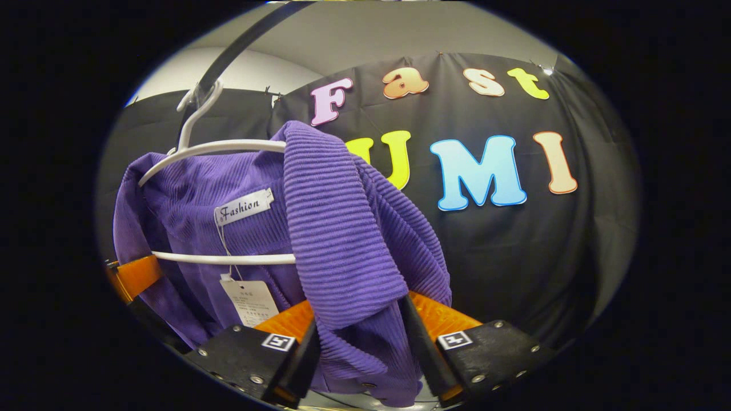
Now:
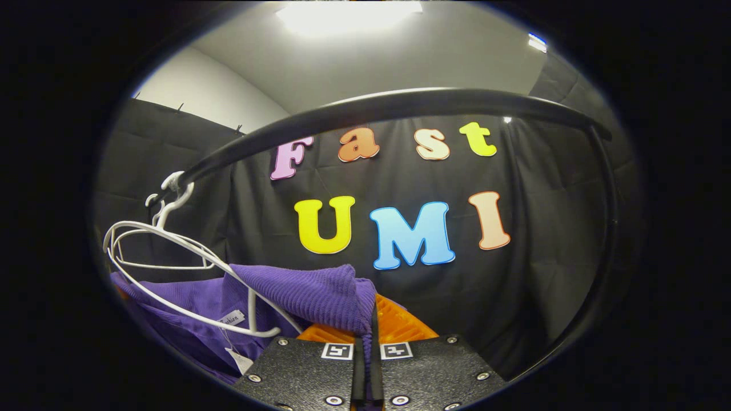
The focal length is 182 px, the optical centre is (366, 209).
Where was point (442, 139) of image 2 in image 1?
[493, 78]
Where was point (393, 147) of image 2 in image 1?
[442, 84]
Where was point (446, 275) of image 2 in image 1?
[516, 221]
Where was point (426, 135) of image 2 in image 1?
[475, 73]
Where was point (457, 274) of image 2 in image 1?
[527, 221]
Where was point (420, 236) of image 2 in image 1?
[489, 172]
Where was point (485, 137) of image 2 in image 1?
[535, 82]
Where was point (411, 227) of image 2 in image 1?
[478, 161]
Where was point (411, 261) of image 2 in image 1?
[480, 201]
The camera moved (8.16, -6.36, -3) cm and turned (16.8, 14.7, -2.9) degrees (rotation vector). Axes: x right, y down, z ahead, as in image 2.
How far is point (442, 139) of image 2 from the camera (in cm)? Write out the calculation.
Match in image 1: (493, 78)
Lens distortion: too large to triangulate
Depth by eye ~ 87.1 cm
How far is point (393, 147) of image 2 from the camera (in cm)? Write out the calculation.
Match in image 1: (442, 84)
Lens distortion: too large to triangulate
Depth by eye ~ 89.4 cm
